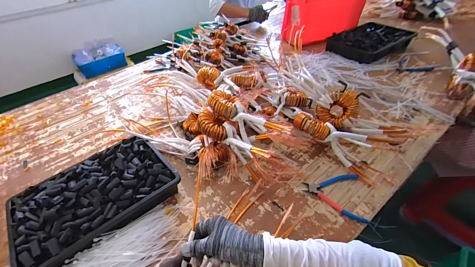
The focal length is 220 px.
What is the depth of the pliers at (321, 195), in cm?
54.8
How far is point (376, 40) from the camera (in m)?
1.070
